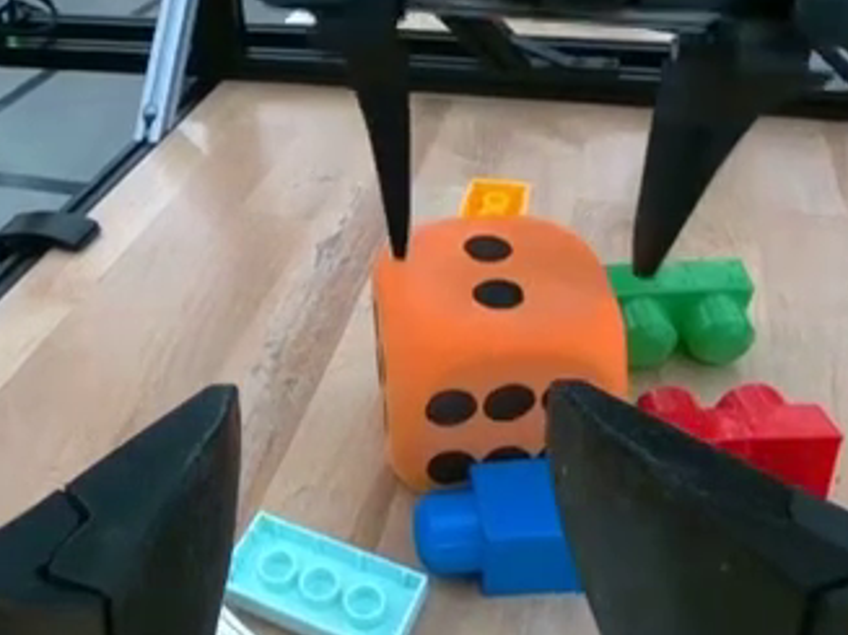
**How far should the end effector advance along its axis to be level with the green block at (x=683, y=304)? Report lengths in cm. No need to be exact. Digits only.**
23

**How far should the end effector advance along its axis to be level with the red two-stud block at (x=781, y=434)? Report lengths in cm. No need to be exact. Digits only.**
15

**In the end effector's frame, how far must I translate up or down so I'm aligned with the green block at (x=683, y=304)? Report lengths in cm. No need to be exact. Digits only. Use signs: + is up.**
-8

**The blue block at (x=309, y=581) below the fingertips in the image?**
yes

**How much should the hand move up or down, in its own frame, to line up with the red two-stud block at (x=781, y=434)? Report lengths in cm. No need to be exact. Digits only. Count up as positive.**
-10

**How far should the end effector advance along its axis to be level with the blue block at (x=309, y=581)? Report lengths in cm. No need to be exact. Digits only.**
13

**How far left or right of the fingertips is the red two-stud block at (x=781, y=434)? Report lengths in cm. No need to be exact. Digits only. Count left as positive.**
-15

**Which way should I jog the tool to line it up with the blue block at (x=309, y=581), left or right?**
left

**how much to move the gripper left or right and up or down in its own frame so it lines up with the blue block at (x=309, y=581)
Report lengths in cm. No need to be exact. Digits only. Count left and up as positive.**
1, -14

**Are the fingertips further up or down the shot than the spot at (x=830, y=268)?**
down

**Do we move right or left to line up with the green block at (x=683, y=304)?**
right

